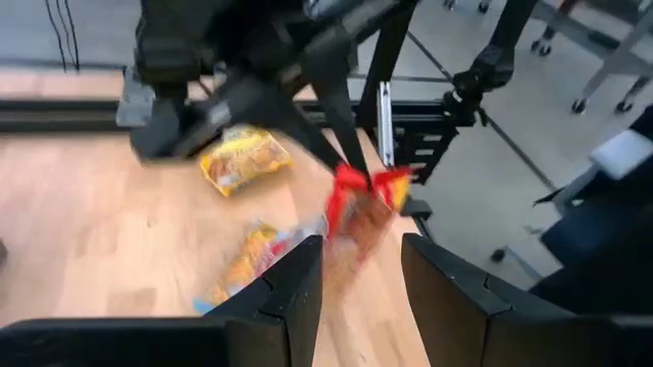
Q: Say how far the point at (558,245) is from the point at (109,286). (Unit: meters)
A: Roughly 1.208 m
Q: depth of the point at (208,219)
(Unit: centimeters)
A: Roughly 45.8 cm
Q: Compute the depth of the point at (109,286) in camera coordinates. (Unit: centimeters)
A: Roughly 37.1 cm
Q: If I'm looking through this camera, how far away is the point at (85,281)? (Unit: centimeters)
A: Roughly 37.0 cm
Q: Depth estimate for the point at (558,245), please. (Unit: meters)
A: Roughly 1.059 m
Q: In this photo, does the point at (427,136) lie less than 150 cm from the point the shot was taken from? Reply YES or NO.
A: YES
